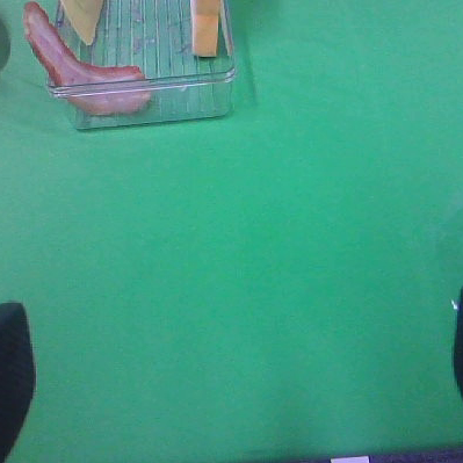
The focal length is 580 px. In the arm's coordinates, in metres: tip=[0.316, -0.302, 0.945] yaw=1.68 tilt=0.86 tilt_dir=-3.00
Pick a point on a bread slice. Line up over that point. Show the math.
Bread slice: at (207, 12)
Going straight down, the gripper lands at: (238, 437)
Gap right in the picture ~ -0.021 m
Gap up in the picture ~ 0.297 m
Picture right, in the arm's axes = (cos(yaw), sin(yaw)) = (cos(1.68), sin(1.68)) = (-0.109, 0.994)
Picture up, in the arm's axes = (-sin(yaw), cos(yaw)) = (-0.994, -0.109)
Move = gap right * picture right + gap up * picture up = -0.021 * (-0.109, 0.994) + 0.297 * (-0.994, -0.109) = (-0.293, -0.053) m
Goal = tip + move = (0.316, -0.302) + (-0.293, -0.053) = (0.023, -0.355) m
Distance to move = sqrt((-0.293)**2 + (-0.053)**2) = 0.298 m
Lined up before the move (within 0.02 m)? 0.298 >= 0.02, so no
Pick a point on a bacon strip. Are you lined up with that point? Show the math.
Bacon strip: at (65, 70)
Going straight down, the gripper lands at: (238, 437)
Gap right in the picture ~ -0.121 m
Gap up in the picture ~ 0.242 m
Picture right, in the arm's axes = (cos(yaw), sin(yaw)) = (cos(1.68), sin(1.68)) = (-0.109, 0.994)
Picture up, in the arm's axes = (-sin(yaw), cos(yaw)) = (-0.994, -0.109)
Move = gap right * picture right + gap up * picture up = -0.121 * (-0.109, 0.994) + 0.242 * (-0.994, -0.109) = (-0.227, -0.147) m
Goal = tip + move = (0.316, -0.302) + (-0.227, -0.147) = (0.089, -0.449) m
Distance to move = sqrt((-0.227)**2 + (-0.147)**2) = 0.270 m
Lined up (within 0.02 m)? 0.270 >= 0.02, so no
